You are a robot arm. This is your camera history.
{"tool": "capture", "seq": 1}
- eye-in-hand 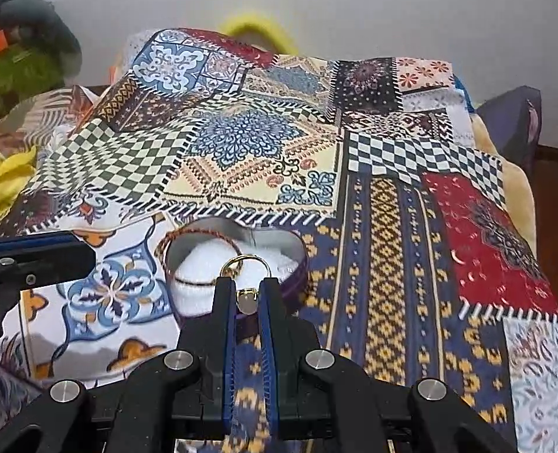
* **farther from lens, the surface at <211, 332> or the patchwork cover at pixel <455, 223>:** the patchwork cover at pixel <455, 223>
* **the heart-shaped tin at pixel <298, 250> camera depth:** 24.6 centimetres
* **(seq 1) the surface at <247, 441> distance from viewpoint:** 17.3 centimetres
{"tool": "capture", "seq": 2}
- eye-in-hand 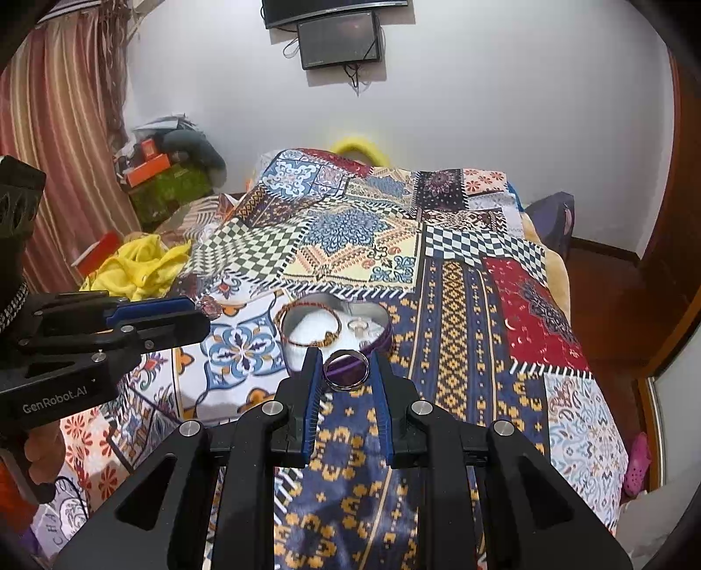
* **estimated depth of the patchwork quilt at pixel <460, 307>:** 26.2 centimetres
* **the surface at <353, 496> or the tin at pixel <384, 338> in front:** the surface at <353, 496>
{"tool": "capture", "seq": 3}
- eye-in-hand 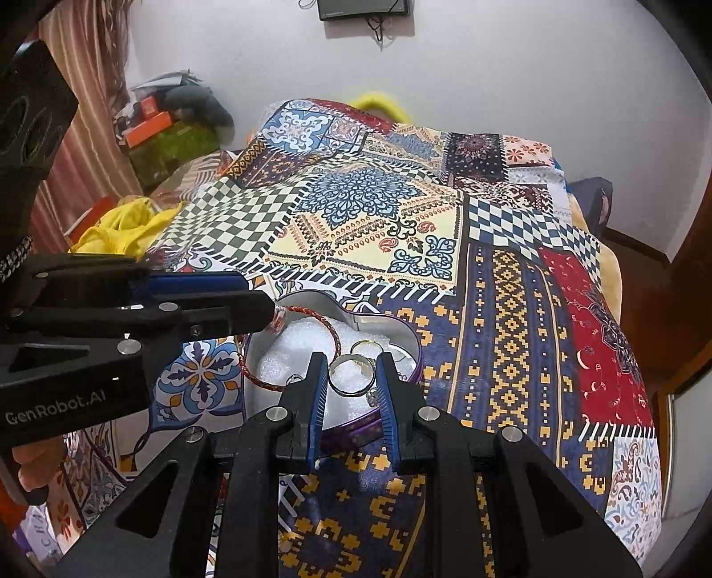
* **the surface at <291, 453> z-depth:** 6.6 centimetres
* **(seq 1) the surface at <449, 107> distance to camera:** 61.4 centimetres
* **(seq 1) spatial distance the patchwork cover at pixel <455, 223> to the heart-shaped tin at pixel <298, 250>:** 15.3 centimetres
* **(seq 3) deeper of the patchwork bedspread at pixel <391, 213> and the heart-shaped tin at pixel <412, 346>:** the patchwork bedspread
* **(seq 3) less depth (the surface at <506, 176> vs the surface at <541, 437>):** the surface at <541, 437>
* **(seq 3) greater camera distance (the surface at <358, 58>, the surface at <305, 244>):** the surface at <358, 58>
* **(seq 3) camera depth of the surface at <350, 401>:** 12.9 centimetres
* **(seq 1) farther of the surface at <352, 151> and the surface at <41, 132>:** the surface at <41, 132>
